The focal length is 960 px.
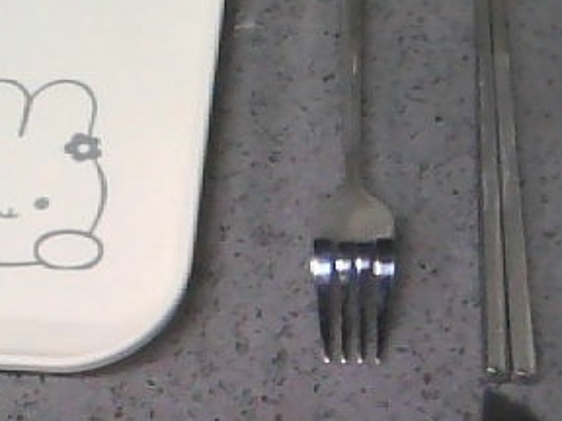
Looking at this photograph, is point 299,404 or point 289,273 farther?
point 289,273

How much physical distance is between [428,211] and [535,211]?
0.032 meters

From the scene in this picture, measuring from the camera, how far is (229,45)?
33.1 cm

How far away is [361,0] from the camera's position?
0.340m

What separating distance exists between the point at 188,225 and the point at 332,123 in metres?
0.063

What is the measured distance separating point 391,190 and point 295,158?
0.032 metres

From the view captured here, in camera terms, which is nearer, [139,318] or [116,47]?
[139,318]

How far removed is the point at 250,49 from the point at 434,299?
110 millimetres

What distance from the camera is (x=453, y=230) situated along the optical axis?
29.1 cm

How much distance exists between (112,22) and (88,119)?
4.2 cm

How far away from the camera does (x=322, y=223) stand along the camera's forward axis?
0.293 meters

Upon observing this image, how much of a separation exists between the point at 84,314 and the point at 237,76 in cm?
9.8

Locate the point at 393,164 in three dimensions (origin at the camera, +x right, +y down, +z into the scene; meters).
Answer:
(0.035, -0.014, 0.304)

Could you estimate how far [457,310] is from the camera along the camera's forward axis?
0.908 ft

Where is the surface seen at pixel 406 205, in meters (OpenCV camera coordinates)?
(0.039, -0.001, 0.296)

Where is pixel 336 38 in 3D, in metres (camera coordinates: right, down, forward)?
(0.019, -0.059, 0.331)

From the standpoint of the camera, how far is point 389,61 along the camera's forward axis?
32.5 centimetres

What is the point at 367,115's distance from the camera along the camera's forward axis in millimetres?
314

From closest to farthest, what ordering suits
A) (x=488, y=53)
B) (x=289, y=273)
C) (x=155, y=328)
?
1. (x=155, y=328)
2. (x=289, y=273)
3. (x=488, y=53)

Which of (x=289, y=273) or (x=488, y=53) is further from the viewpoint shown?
(x=488, y=53)

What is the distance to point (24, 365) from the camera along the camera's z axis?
25.8cm

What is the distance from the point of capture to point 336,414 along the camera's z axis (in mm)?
262

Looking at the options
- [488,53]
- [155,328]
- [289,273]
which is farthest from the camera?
[488,53]
